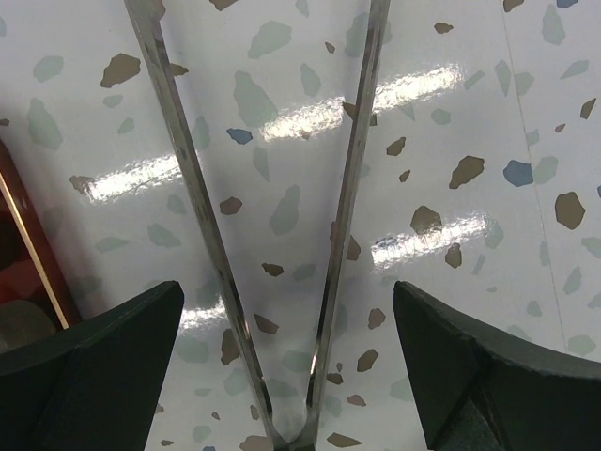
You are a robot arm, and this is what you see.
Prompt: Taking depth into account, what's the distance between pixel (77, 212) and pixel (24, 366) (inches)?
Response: 4.5

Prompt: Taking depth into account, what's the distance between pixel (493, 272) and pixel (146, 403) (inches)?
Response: 6.3

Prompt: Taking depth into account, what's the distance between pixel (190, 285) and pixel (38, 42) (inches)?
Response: 4.7

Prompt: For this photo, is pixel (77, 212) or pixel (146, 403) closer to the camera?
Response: pixel (146, 403)

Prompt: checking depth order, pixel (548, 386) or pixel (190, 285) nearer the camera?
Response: pixel (548, 386)

